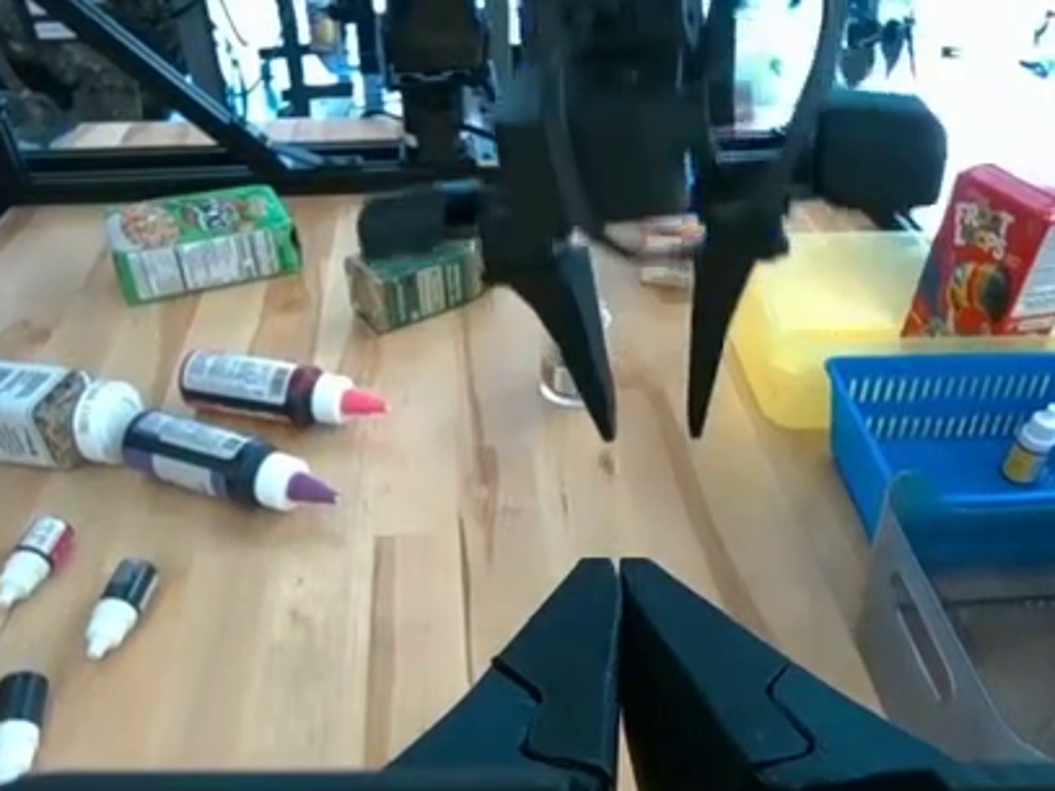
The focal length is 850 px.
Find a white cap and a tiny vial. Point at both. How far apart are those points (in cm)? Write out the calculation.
White cap: at (110, 403), depth ≈ 44.1 cm
Tiny vial: at (123, 605), depth ≈ 37.2 cm
Difference across the image ≈ 10.3 cm
Depth difference = 44.1 - 37.2 = 6.9 cm
Straight-line distance = sqrt(difference across the image^2 + depth difference^2) = sqrt(10.3^2 + 6.9^2) = 12.4 cm
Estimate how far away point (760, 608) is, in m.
0.399
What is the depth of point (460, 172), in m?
0.727
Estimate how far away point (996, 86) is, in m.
3.591
